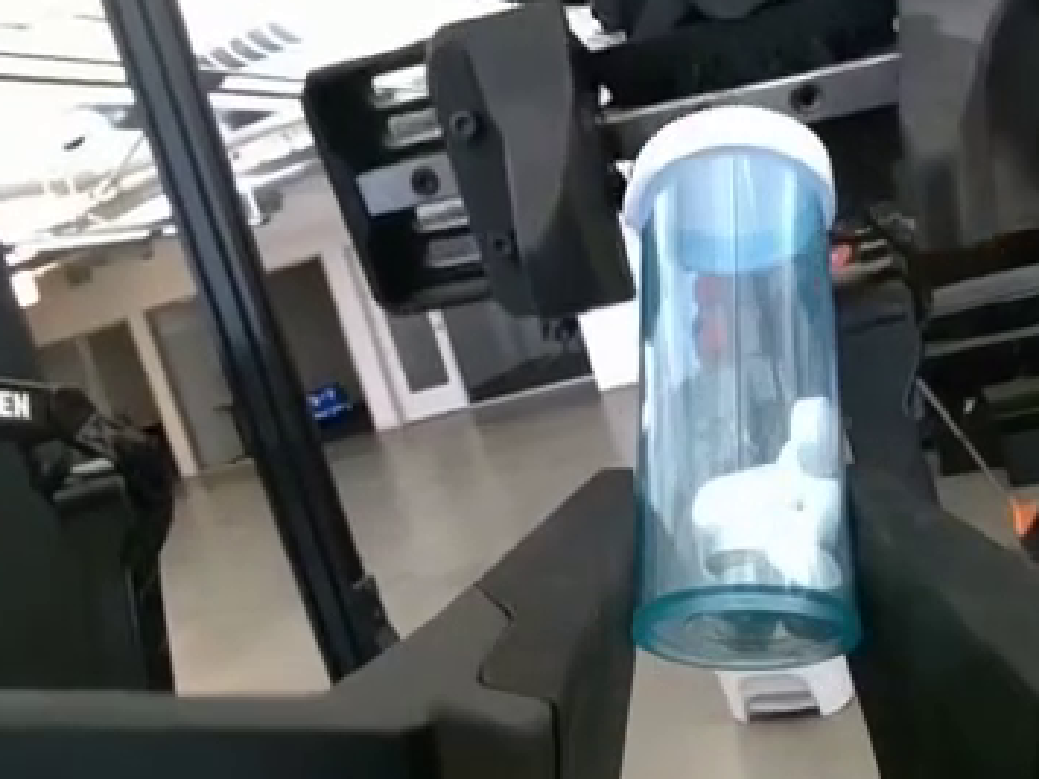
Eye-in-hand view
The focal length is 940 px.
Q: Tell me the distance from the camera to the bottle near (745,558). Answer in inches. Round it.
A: 3 inches
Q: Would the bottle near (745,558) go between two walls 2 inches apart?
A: yep
